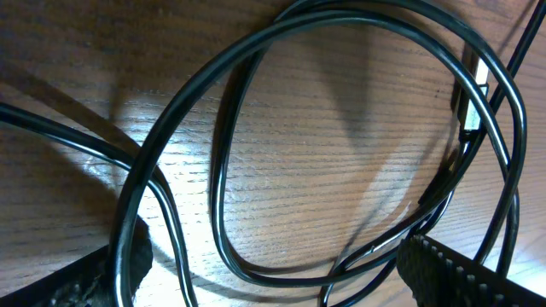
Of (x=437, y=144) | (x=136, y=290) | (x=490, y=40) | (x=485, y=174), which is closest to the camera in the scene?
(x=136, y=290)

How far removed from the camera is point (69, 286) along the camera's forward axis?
62 mm

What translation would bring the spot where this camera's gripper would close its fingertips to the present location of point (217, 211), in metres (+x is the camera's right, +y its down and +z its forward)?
(-0.020, -0.013, 0.005)

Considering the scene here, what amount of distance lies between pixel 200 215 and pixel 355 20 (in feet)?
0.275

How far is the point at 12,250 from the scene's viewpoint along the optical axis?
0.079m

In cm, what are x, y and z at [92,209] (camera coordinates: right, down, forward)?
(-5.5, 1.7, 8.3)

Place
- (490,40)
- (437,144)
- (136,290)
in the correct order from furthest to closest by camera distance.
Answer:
1. (437,144)
2. (490,40)
3. (136,290)

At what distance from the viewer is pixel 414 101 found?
0.399 ft

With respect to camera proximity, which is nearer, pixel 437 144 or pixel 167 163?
pixel 167 163

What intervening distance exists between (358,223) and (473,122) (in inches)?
2.94

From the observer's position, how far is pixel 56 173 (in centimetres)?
7.4

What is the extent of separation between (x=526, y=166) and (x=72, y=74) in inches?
11.03

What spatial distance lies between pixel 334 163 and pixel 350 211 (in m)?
0.034

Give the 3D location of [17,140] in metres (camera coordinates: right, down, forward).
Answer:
(-0.063, -0.003, 0.067)

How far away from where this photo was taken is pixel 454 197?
18.1 centimetres

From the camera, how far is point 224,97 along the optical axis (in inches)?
3.33

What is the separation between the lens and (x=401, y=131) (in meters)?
0.127

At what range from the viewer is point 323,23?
8.2 centimetres

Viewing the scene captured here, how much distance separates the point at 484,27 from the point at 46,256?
0.609 ft

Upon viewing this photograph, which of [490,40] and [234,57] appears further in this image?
[490,40]

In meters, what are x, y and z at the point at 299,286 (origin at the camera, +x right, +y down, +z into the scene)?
(0.013, 0.069, 0.143)

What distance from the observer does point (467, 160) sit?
0.467 feet

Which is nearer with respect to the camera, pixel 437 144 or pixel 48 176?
pixel 48 176

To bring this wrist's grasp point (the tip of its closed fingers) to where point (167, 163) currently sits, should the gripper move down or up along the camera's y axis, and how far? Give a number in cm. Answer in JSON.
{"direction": "up", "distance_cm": 3.1}

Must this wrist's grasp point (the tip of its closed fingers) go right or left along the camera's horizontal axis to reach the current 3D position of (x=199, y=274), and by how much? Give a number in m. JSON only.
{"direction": "left", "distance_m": 0.031}

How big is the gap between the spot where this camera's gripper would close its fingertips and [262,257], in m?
0.034

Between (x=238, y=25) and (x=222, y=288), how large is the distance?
109 mm
